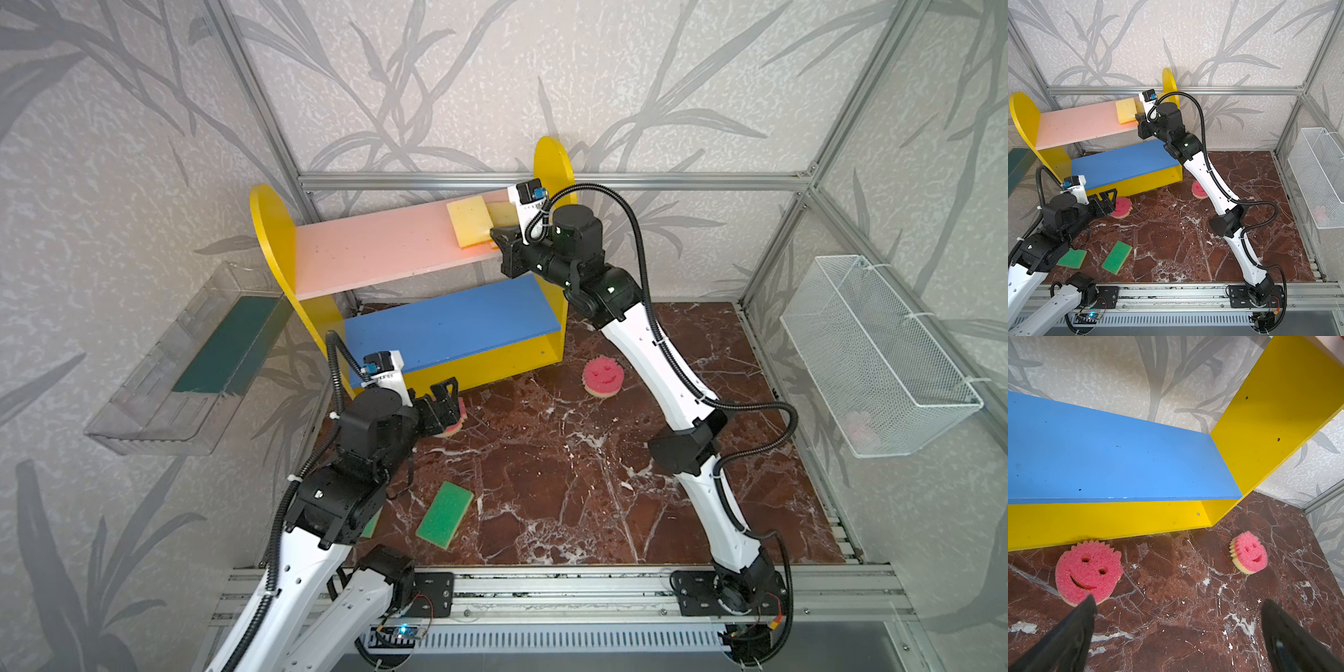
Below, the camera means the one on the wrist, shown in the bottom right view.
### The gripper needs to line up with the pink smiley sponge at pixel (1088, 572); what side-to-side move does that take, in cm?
14.5 left

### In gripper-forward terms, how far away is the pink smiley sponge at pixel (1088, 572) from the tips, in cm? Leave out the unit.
17.1

